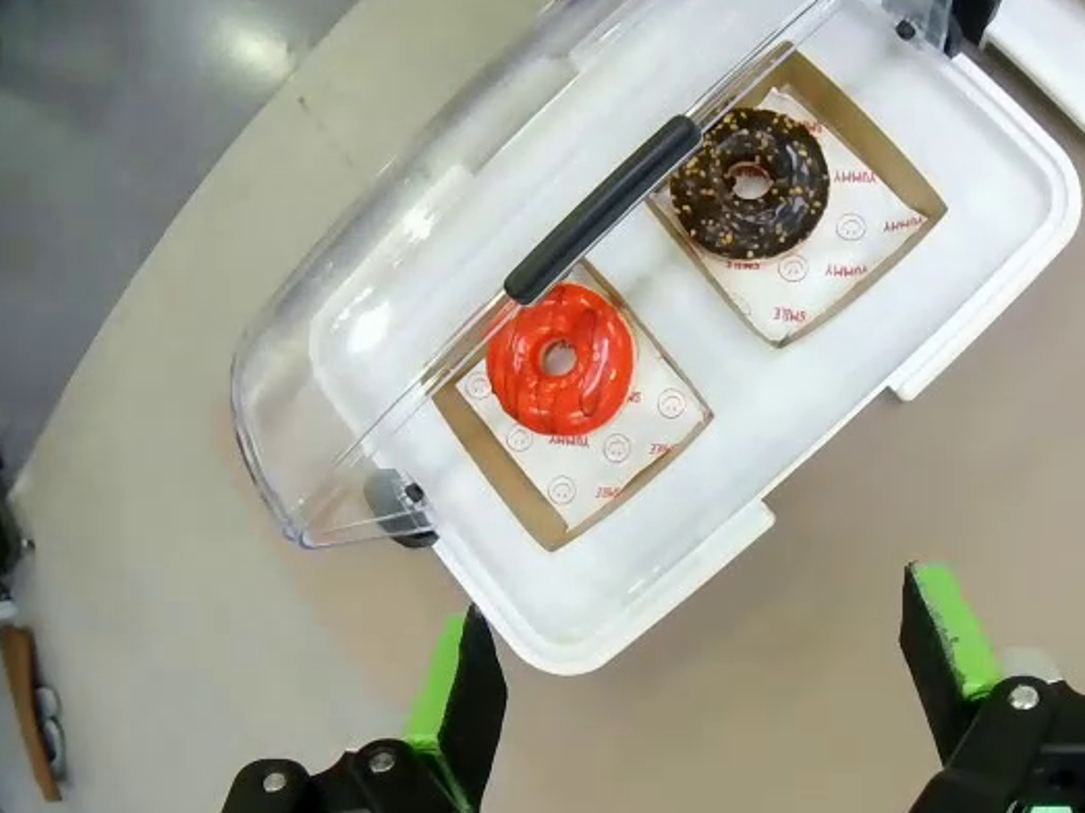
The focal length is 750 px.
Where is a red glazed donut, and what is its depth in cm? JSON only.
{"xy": [575, 401], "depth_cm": 43.7}
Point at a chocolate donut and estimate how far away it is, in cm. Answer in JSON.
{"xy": [764, 146], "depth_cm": 42.2}
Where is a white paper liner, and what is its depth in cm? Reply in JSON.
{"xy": [579, 473], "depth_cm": 46.7}
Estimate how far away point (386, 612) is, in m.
0.505
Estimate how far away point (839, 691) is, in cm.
43.0
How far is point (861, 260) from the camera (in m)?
0.427
